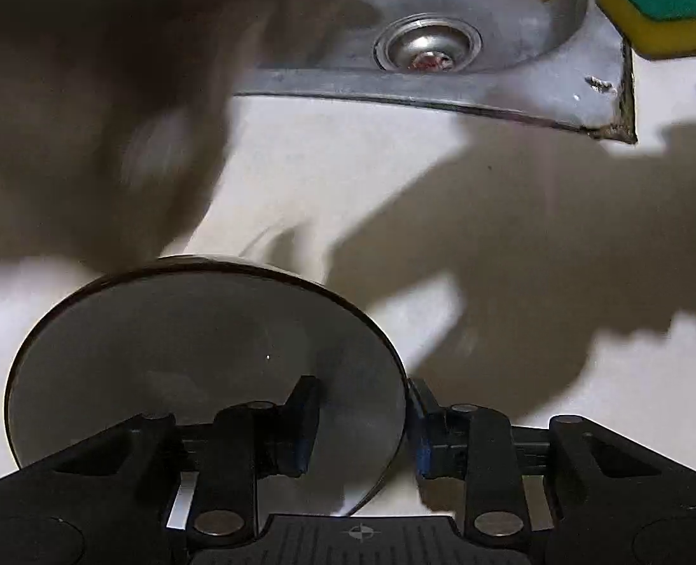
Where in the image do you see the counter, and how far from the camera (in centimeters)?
(430, 185), 21.0 centimeters

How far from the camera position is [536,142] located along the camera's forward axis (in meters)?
0.20

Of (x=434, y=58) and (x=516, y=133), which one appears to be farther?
(x=434, y=58)

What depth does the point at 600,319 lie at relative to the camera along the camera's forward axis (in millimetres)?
166

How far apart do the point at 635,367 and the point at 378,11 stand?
18.82 inches

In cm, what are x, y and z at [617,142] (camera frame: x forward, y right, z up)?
(19.4, 12.9, 6.7)

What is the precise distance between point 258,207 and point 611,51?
0.709 feet

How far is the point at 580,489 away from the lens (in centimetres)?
6.8

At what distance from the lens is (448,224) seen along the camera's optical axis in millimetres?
200

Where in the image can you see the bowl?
(188,357)

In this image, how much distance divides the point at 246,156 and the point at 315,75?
0.07m

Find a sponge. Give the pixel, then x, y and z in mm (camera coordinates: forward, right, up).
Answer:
(684, 4), at (178, 184, 152)

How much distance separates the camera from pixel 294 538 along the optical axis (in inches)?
2.37

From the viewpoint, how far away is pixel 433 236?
199 millimetres

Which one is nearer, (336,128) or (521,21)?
(336,128)

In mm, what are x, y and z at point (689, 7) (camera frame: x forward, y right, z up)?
(176, 185, 149)

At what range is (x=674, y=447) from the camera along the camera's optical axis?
13.8 centimetres

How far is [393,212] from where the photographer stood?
209 millimetres

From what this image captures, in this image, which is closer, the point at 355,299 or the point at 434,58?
the point at 355,299
